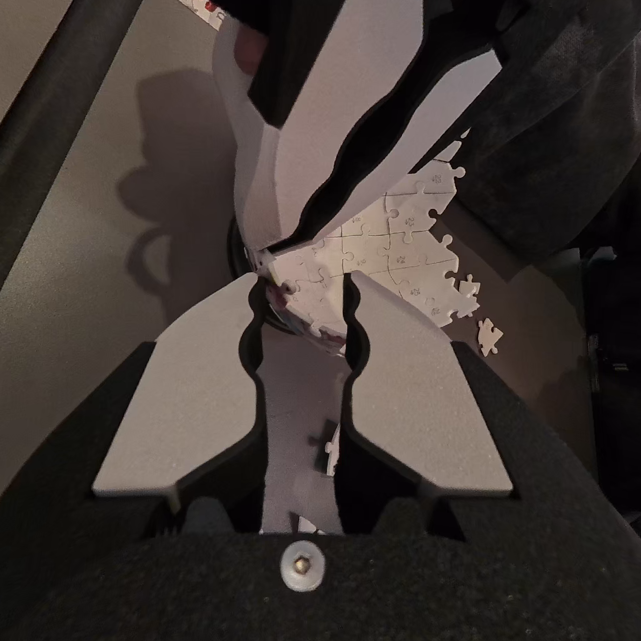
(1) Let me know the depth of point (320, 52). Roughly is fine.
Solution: Approx. 0.08 m
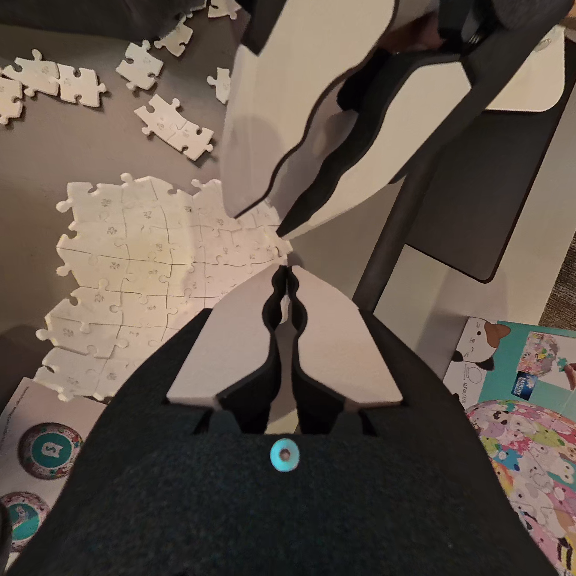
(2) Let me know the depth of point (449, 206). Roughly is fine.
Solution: Approx. 0.22 m
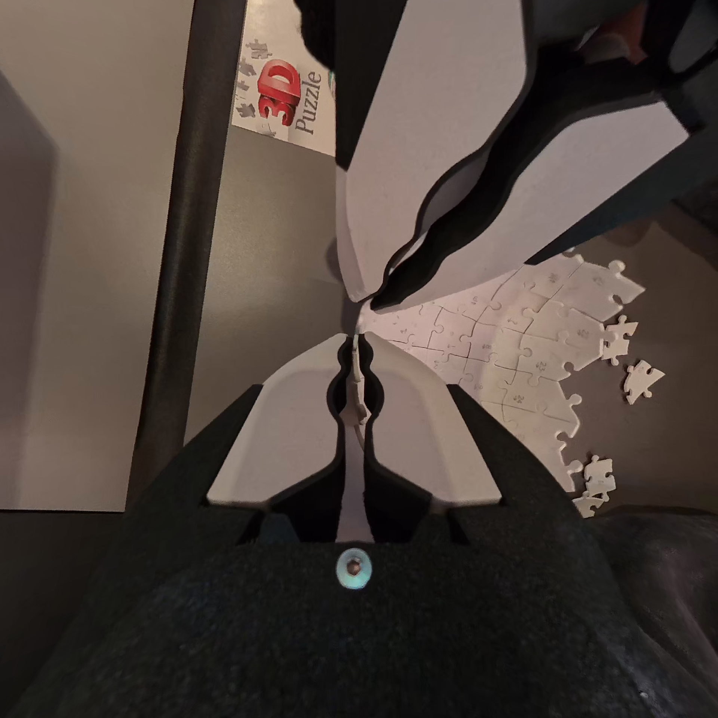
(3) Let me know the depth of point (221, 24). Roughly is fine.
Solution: Approx. 0.16 m
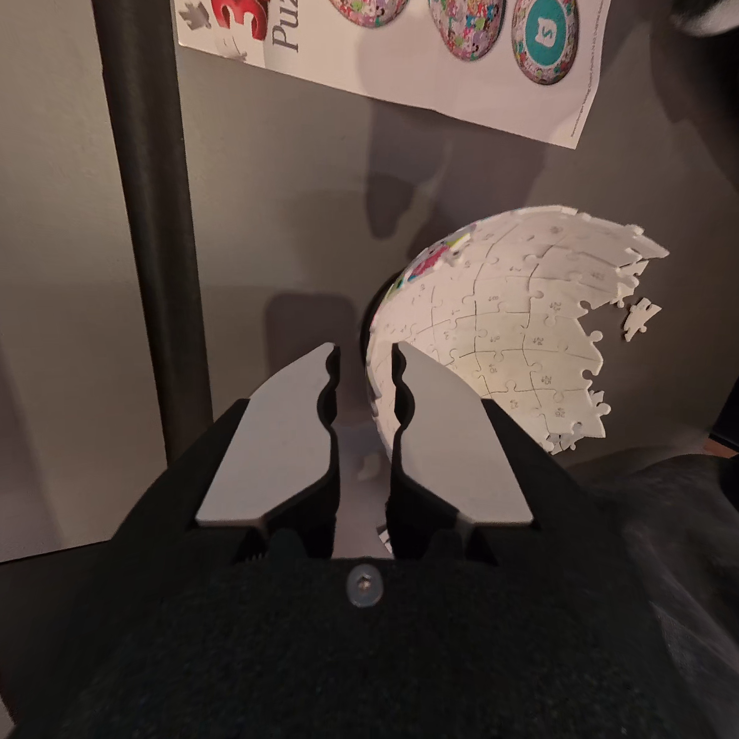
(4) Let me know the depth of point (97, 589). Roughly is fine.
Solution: Approx. 0.05 m
